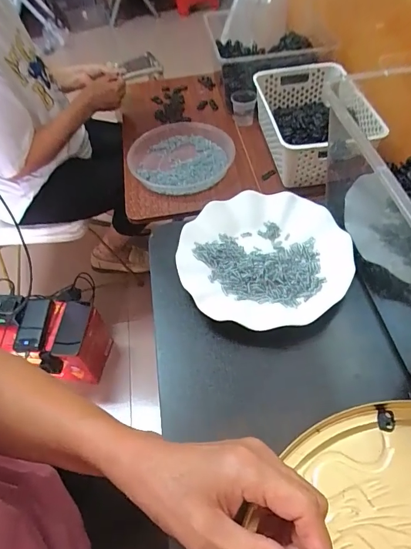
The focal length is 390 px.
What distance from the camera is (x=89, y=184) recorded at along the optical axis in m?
1.039

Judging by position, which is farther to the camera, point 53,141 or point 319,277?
point 53,141

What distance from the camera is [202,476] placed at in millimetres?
235

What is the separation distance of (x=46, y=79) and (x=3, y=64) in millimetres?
187

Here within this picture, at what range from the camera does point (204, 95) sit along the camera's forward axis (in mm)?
1208

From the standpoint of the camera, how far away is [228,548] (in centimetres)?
21.9

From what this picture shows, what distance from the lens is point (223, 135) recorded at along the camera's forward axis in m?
0.947

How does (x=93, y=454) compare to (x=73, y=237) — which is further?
(x=73, y=237)

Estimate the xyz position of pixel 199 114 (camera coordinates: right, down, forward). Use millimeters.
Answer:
(-18, -471, 1154)

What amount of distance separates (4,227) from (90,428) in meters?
0.954

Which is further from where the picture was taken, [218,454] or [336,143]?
[336,143]

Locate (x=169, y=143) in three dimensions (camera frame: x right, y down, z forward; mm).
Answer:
(-90, -333, 989)

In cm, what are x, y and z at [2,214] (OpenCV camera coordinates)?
(-55.9, -16.5, 107.2)

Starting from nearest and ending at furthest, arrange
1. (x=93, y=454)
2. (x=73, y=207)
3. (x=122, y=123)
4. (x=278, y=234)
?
(x=93, y=454), (x=278, y=234), (x=73, y=207), (x=122, y=123)

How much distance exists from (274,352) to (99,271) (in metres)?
1.072

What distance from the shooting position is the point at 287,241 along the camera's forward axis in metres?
0.457

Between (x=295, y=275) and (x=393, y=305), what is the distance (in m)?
0.098

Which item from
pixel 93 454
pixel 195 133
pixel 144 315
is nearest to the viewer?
pixel 93 454

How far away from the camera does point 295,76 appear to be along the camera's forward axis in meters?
0.978

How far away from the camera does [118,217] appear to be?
3.770 ft

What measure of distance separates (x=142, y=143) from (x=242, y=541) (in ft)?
2.978

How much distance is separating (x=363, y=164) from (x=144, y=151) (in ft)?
2.098

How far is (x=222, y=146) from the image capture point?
3.185 ft
